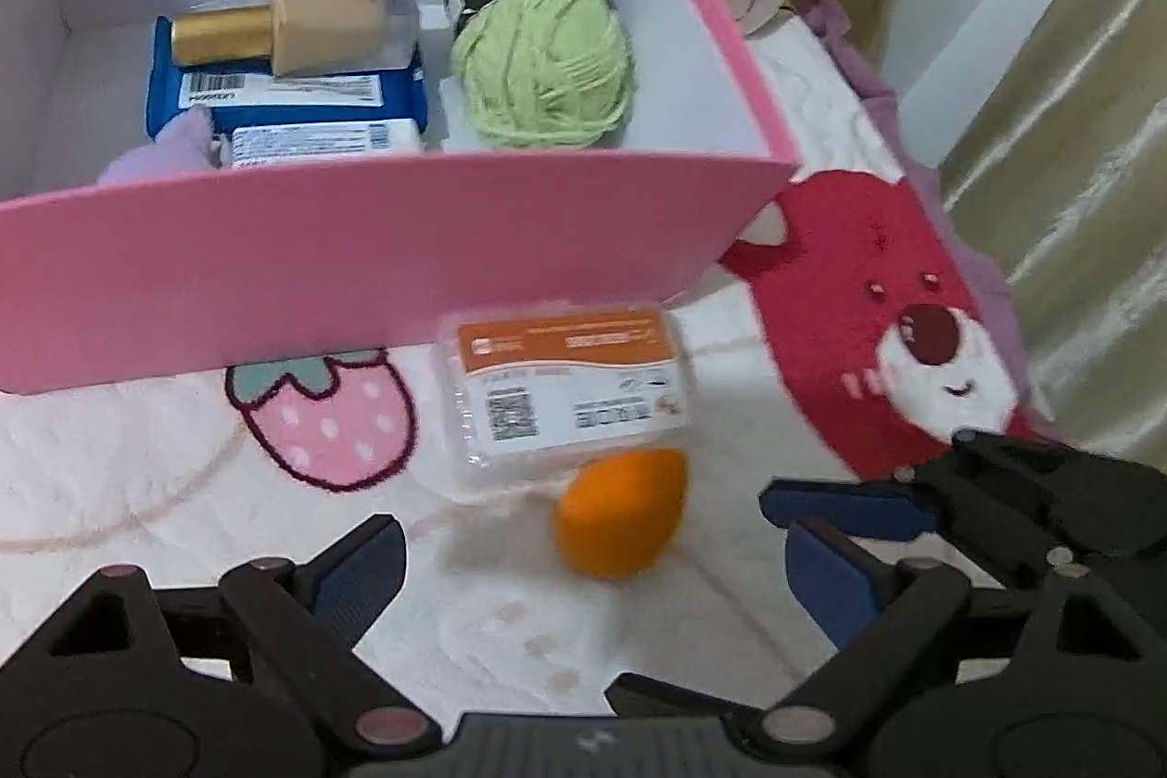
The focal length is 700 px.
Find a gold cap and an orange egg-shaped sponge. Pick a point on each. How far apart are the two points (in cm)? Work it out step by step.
Gold cap: at (222, 34), depth ≈ 23.2 cm
Orange egg-shaped sponge: at (616, 516), depth ≈ 23.2 cm
Offset in the image plane ≈ 25.2 cm
Depth offset = 23.2 - 23.2 = 0.0 cm
Total distance = √(offset in the image plane² + depth offset²) = √(25.2² + 0.0²) = 25.2 cm
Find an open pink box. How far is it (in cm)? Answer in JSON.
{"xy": [305, 274], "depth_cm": 19.2}
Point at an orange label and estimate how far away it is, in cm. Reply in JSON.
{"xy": [571, 395], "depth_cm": 24.1}
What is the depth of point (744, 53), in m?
0.225
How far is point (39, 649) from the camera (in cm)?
6.2
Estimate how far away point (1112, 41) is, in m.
0.455
